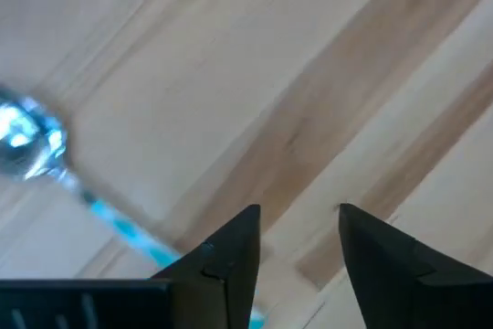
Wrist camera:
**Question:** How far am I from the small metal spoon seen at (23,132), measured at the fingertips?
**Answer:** 5.1 in

